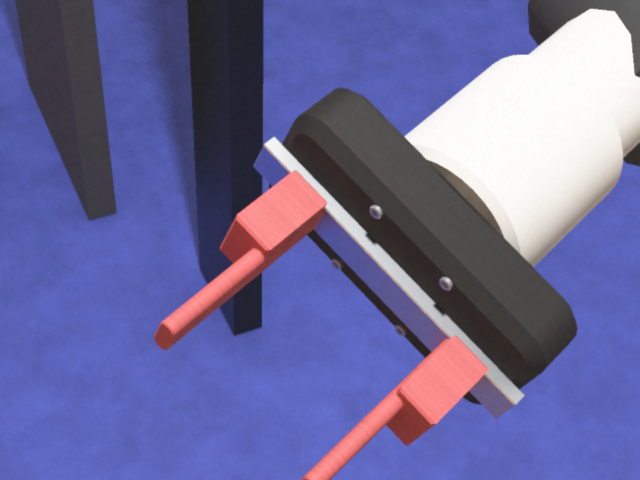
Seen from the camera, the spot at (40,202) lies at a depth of 1738 millimetres.
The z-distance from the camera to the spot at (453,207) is 415 millimetres.
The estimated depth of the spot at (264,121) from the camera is 1886 millimetres.
